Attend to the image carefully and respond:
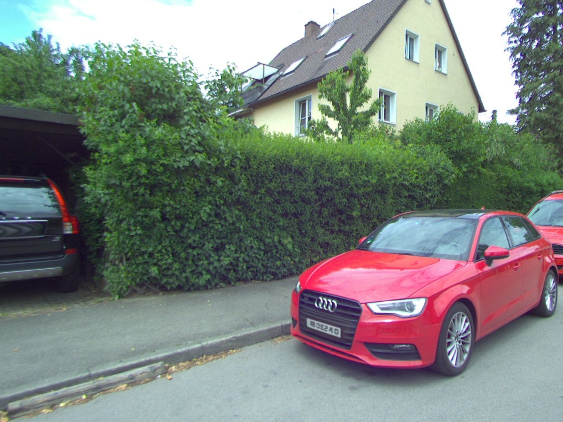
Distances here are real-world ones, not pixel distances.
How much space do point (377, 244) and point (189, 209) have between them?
2669mm

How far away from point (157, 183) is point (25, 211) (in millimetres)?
2020

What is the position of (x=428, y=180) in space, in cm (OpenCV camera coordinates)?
(345, -68, 906)

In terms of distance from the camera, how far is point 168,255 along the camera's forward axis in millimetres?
5622

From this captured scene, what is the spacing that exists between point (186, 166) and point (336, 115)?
791 centimetres

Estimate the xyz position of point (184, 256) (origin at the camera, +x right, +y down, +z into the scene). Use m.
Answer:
(-1.39, 0.63, 5.82)

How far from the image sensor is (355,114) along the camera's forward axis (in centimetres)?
1105

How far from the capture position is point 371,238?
4.98 m

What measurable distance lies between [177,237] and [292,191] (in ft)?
6.72

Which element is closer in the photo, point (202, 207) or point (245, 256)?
point (202, 207)

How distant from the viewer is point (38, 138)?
21.4 ft

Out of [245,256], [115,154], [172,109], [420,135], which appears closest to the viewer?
[115,154]

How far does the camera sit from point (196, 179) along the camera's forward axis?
5735mm

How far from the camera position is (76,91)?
596cm

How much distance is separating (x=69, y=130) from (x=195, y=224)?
240 centimetres

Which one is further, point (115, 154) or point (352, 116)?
point (352, 116)

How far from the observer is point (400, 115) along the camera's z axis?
16485 mm

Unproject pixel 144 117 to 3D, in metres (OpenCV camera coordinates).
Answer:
(-1.84, -1.21, 5.39)

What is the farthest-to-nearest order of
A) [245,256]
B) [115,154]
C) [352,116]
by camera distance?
[352,116], [245,256], [115,154]

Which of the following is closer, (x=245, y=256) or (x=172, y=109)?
(x=172, y=109)

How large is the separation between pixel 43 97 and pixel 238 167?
24.2ft

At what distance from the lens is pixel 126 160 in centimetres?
506

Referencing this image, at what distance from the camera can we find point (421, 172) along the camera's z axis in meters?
8.97
